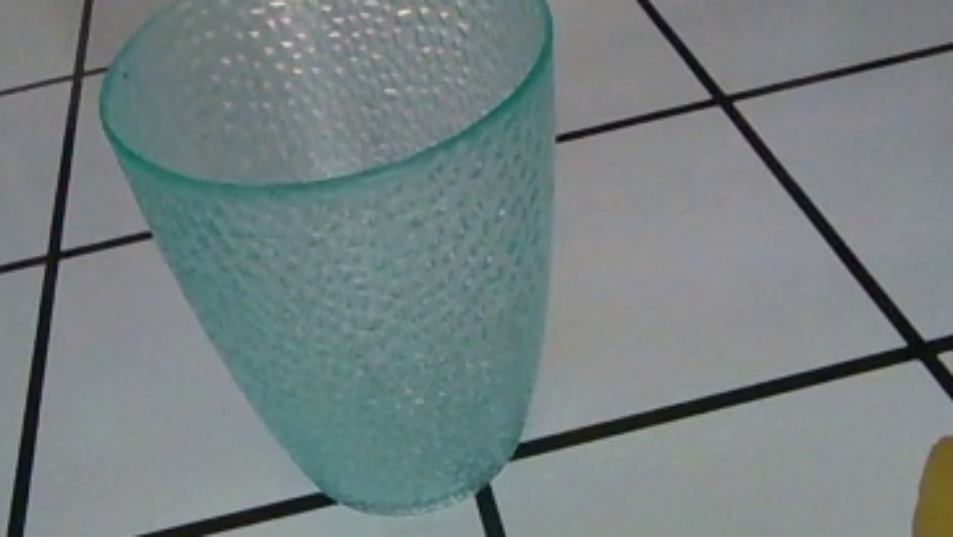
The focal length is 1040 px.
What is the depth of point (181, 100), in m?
0.190
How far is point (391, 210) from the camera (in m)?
0.152
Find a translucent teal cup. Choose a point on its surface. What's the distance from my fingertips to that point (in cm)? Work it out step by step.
Where the fingertips would meet: pixel (396, 502), depth ≈ 9.3 cm
Translucent teal cup: pixel (336, 203), depth ≈ 14.8 cm
Forward = object depth - fingertip depth = 14.8 - 9.3 = 5.5 cm
Right of the fingertips ≈ -0.7 cm
Down from the fingertips ≈ -2.3 cm
Distance = sqrt(forward^2 + right^2 + down^2) = sqrt(5.5^2 + (-0.7)^2 + (-2.3)^2) = 6.0 cm
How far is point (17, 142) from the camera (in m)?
0.350
